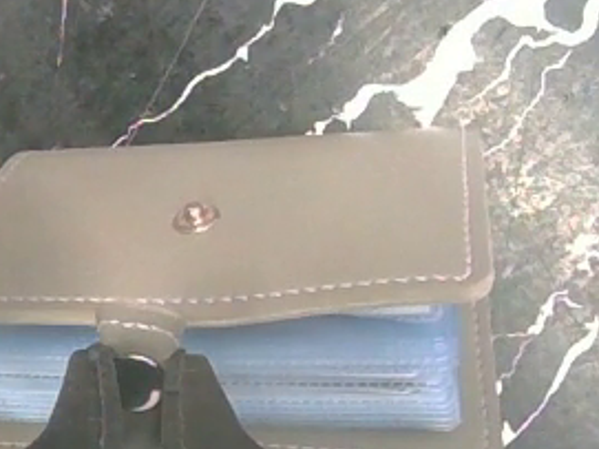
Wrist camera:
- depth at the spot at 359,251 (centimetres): 16.6
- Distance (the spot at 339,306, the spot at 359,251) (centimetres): 1.2
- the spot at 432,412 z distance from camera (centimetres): 17.2
